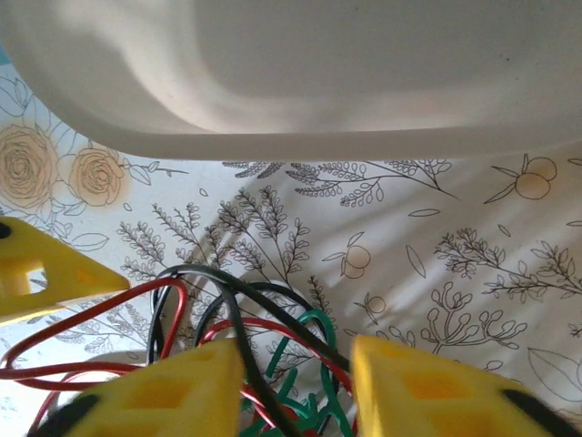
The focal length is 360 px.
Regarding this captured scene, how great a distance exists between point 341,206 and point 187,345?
0.094 metres

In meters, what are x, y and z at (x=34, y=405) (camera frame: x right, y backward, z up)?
(-0.137, -0.185, -0.098)

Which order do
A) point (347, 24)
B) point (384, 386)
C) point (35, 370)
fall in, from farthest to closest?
1. point (35, 370)
2. point (347, 24)
3. point (384, 386)

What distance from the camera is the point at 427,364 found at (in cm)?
7.2

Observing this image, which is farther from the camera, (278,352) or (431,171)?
(278,352)

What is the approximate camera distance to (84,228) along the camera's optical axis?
164 mm

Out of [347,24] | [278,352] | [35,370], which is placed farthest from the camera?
[35,370]

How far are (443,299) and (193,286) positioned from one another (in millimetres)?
103

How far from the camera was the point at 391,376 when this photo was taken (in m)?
0.069

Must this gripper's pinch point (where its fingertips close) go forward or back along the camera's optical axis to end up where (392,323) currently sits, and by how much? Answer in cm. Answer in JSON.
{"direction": "forward", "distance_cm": 4.6}

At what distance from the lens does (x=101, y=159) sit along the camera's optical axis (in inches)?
6.19

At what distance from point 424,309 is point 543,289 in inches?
1.65

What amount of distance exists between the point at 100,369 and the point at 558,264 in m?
0.199

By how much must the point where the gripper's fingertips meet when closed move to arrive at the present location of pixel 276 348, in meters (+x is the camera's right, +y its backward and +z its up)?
(-0.008, -0.058, -0.020)

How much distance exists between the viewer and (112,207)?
159mm

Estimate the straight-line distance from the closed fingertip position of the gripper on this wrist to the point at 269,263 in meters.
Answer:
0.057

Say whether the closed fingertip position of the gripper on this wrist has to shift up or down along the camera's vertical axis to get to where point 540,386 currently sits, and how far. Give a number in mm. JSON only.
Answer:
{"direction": "down", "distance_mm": 27}

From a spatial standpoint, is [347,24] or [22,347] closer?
[347,24]

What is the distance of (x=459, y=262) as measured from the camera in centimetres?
13.1

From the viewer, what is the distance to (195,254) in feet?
0.504

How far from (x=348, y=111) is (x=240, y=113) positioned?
42mm

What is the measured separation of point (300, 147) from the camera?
74 millimetres

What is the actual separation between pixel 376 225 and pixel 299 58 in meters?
0.069

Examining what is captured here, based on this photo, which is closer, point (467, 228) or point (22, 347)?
point (467, 228)

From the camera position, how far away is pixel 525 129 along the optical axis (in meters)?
0.064

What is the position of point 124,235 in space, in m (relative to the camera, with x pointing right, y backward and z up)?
(-0.077, -0.160, -0.008)

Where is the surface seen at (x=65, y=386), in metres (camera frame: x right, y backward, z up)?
(-0.113, -0.174, -0.083)
